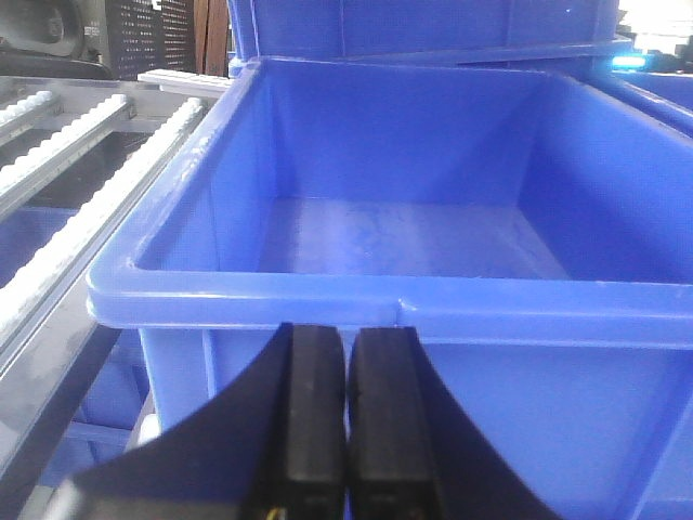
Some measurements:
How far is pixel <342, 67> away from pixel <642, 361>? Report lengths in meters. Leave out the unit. 0.45
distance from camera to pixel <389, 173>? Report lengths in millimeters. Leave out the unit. 637
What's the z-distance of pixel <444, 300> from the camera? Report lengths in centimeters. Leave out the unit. 19
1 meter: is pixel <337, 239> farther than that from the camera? No.
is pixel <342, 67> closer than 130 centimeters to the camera Yes.
